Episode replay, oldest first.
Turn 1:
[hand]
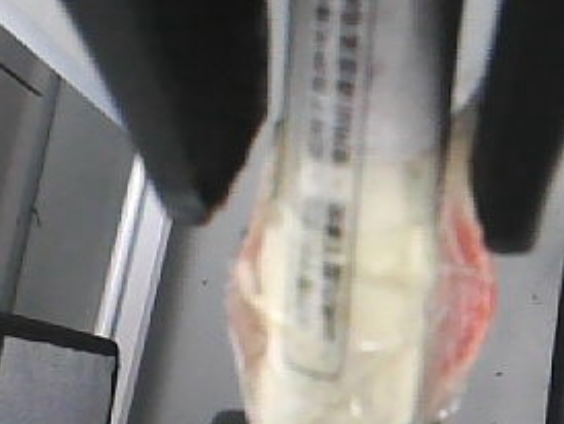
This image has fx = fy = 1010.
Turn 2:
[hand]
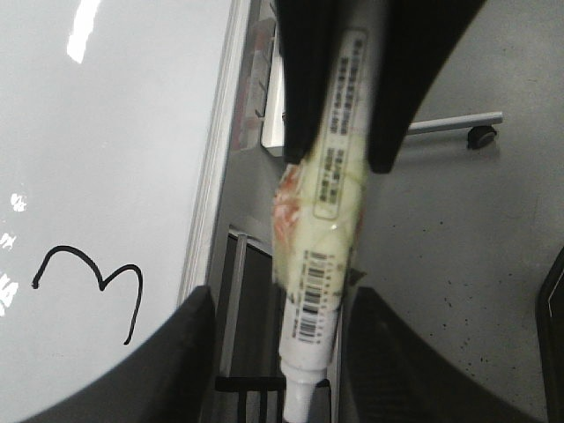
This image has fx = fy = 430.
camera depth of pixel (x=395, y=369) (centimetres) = 8
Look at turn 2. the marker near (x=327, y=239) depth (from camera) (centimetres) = 10
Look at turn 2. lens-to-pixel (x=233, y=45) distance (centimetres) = 38
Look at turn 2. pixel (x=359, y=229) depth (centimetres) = 11
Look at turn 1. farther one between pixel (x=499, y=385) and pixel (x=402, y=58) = pixel (x=499, y=385)
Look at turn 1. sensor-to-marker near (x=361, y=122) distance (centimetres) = 8
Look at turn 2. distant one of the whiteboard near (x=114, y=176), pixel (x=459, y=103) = pixel (x=459, y=103)
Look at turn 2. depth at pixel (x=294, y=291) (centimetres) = 11
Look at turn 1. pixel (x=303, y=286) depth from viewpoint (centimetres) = 9
